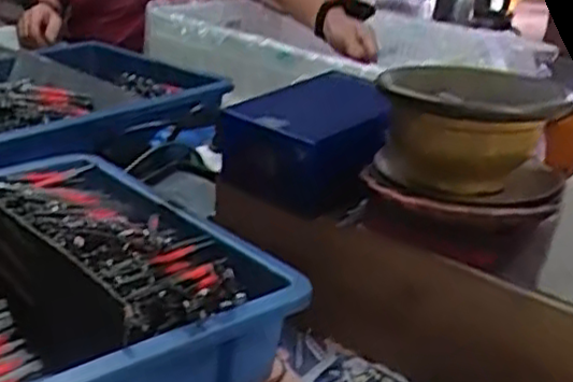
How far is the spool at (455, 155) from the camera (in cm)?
48.0
